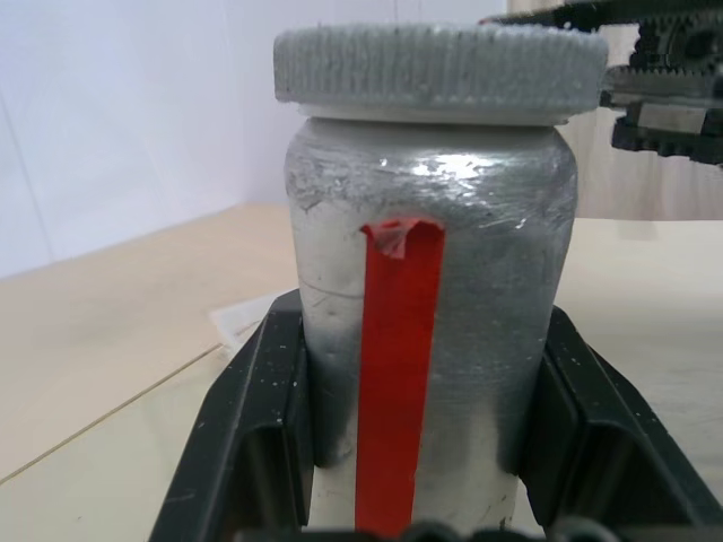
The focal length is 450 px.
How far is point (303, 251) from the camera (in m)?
0.066
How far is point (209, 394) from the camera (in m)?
0.064
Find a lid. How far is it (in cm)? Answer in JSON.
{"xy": [440, 70], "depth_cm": 5.3}
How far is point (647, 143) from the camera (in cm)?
12.4
